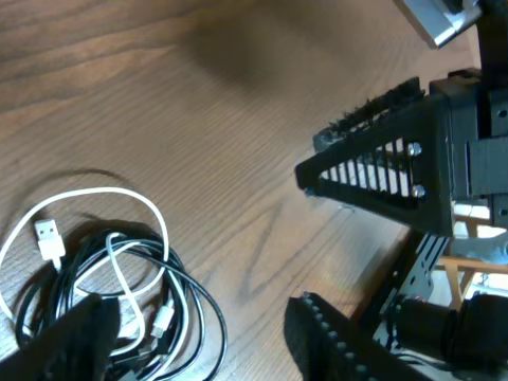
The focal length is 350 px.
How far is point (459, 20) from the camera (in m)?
0.163
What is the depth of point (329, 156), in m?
0.187
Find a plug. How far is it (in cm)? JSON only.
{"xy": [50, 241], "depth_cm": 22.4}
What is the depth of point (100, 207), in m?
0.253
